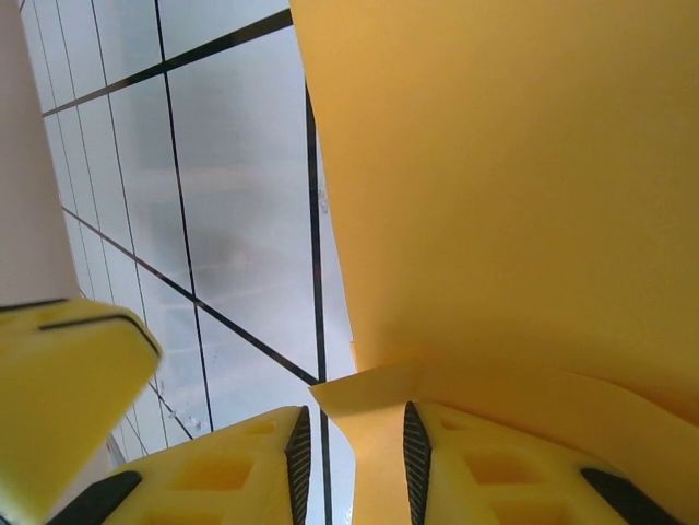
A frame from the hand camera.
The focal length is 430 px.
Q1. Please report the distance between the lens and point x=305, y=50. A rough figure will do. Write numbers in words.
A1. Ten centimetres

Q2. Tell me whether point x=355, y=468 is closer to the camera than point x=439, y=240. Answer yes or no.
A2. No

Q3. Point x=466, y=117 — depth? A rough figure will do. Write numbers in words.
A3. Seven centimetres

